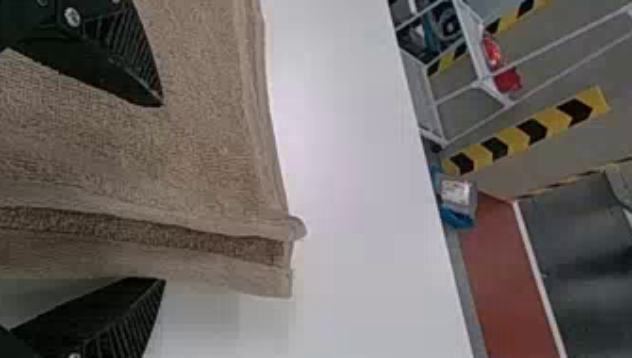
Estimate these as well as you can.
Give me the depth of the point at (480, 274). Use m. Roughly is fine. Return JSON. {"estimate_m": 2.14}
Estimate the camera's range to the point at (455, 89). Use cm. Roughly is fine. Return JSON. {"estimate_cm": 228}
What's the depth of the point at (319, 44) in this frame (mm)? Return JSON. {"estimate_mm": 381}
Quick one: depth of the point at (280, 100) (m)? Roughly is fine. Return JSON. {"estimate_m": 0.31}
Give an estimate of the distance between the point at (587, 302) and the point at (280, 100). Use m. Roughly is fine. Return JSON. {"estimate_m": 3.63}
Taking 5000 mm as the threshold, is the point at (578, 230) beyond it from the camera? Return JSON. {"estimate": false}
